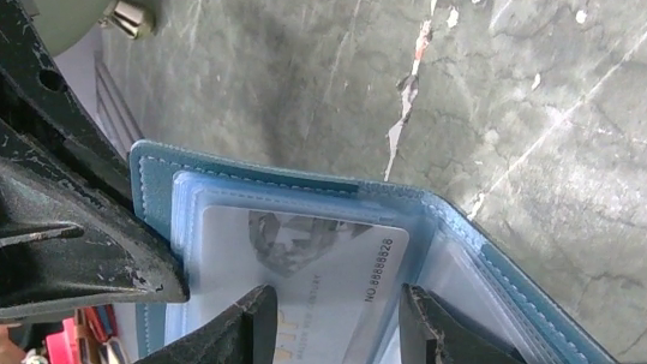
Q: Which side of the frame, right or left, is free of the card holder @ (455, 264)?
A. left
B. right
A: A
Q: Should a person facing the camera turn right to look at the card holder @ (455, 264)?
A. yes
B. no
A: B
